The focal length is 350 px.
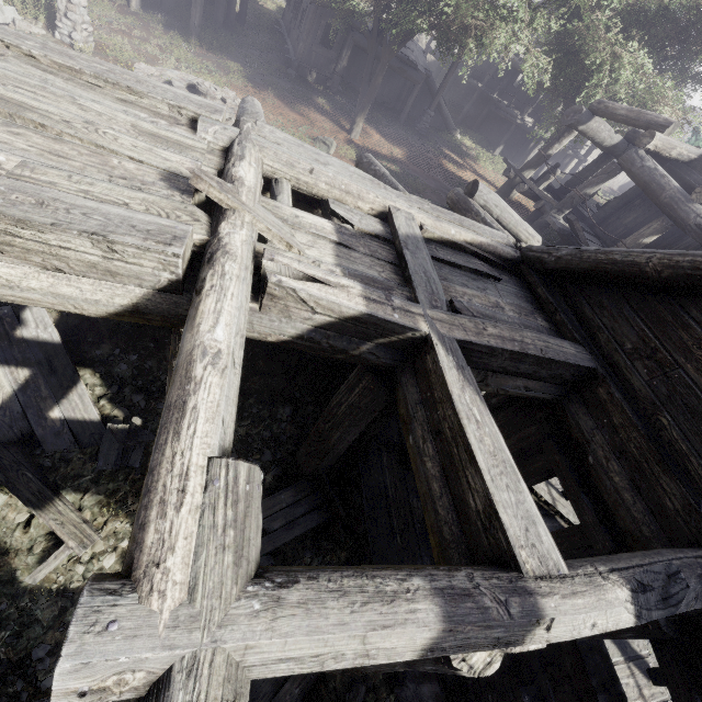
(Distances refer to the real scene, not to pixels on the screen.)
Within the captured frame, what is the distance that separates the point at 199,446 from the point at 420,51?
2612 cm

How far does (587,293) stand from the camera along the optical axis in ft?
15.6

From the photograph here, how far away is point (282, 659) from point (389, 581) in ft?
1.89

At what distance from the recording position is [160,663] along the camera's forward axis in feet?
4.11

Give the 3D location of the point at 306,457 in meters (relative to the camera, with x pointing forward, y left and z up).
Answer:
(5.57, 0.71, -1.70)

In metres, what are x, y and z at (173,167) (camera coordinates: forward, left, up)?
(3.26, 1.65, 1.71)

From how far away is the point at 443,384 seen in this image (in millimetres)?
2949

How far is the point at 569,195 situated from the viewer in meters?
10.5

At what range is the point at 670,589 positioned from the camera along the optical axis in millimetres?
2523

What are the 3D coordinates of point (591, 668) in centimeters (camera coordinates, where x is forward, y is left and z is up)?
(416, -286, -377)

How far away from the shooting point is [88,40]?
36.7ft

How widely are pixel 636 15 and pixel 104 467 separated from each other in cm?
2047

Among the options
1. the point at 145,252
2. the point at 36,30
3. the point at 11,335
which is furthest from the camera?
the point at 36,30

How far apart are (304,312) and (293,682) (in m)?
5.14

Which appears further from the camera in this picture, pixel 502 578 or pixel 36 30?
pixel 36 30

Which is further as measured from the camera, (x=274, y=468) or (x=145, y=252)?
(x=274, y=468)

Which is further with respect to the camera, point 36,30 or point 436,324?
point 36,30

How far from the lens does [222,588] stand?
1.43 m

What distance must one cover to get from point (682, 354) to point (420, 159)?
17.8m

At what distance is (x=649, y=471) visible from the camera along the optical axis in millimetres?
3604

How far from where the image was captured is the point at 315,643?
1460 mm

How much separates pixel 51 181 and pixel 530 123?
30599 mm

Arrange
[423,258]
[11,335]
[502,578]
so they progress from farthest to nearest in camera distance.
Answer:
[11,335] → [423,258] → [502,578]
